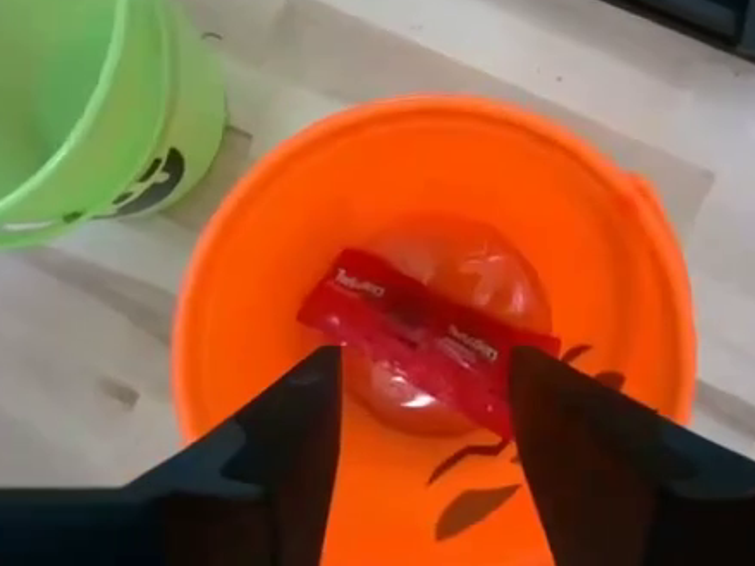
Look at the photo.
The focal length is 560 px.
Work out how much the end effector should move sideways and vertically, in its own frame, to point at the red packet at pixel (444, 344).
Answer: right 1.5 cm, then down 5.7 cm
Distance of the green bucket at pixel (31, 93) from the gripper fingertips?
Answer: about 28.9 cm
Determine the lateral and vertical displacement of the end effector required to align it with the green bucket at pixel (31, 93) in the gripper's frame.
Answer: left 19.5 cm, then up 4.7 cm
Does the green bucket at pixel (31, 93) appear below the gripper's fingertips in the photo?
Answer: no
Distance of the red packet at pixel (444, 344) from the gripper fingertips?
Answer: about 13.9 cm
